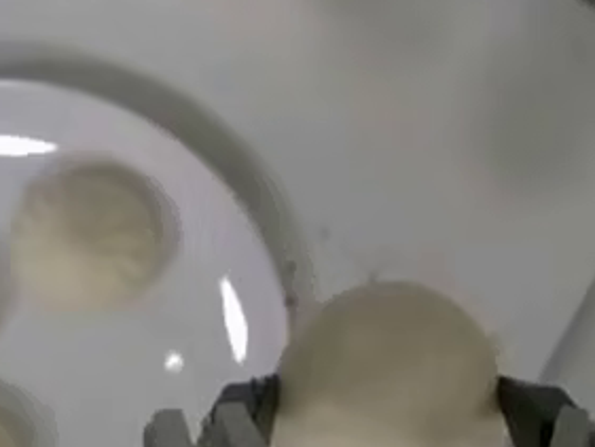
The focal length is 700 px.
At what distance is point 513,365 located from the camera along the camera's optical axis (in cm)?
50.9

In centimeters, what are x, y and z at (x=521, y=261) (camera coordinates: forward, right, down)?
(50.2, 16.7, 2.8)

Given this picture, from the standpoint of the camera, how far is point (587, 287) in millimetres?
511

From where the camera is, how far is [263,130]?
0.457m

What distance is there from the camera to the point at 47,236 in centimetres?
42.8

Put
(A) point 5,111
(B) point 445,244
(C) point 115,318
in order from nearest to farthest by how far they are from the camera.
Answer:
(A) point 5,111 → (C) point 115,318 → (B) point 445,244

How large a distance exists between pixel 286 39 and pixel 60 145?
0.509 ft

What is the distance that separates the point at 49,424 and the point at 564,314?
0.367m

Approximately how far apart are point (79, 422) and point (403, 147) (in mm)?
277

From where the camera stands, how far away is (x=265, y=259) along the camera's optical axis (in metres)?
0.458

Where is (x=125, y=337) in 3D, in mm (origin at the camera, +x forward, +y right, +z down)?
(446, -107, 72)

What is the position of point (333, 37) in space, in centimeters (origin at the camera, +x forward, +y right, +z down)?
(46.0, 2.5, -12.3)

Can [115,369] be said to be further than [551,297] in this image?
No

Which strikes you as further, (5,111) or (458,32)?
(458,32)

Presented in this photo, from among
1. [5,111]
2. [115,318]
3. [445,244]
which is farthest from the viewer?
[445,244]

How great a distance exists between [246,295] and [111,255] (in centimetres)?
8.6

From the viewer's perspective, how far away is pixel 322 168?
467 mm

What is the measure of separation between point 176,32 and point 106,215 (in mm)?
121

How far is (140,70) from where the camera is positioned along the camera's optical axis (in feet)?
1.439

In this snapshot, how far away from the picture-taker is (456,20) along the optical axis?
475 mm

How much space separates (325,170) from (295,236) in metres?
0.048

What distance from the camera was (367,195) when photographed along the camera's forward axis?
475 mm
